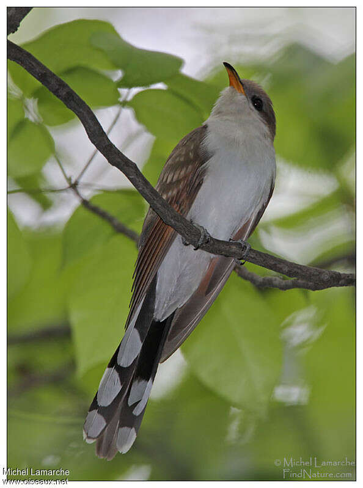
### The bird — depth? No need to be exact.
22 inches

### The thin twig at (154, 194) — depth? No need to be exact.
17 inches

### Point (214, 150) — depth? No need to be exact.
20 inches

### Point (21, 394) — depth? No need to be exact.
28 inches

### Point (253, 373) — depth? No need to be exact.
21 inches

### Point (211, 358) — depth? No need to be exact.
20 inches

